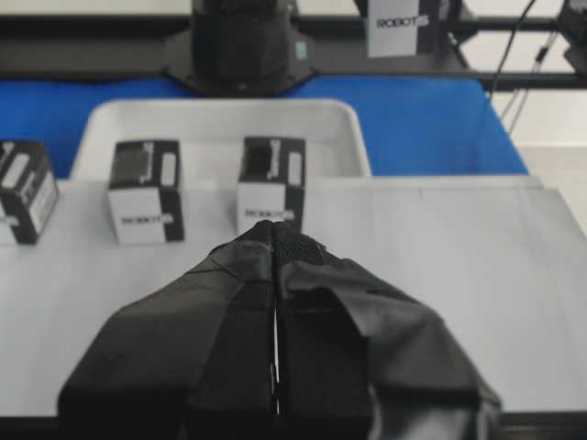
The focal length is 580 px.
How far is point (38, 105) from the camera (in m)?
0.69
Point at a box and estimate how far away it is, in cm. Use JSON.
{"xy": [29, 192], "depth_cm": 41.1}
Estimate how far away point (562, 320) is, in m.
0.40
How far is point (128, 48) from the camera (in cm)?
80.2
